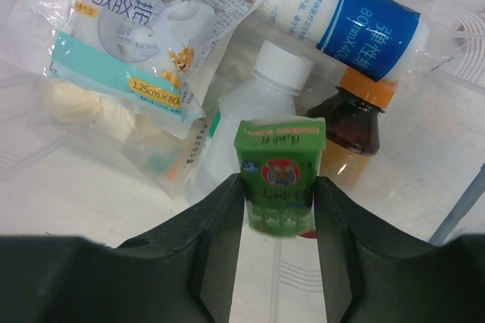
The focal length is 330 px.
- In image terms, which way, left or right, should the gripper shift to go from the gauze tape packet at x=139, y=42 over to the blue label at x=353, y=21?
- right
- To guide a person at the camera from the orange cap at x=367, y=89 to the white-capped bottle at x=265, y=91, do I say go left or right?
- left
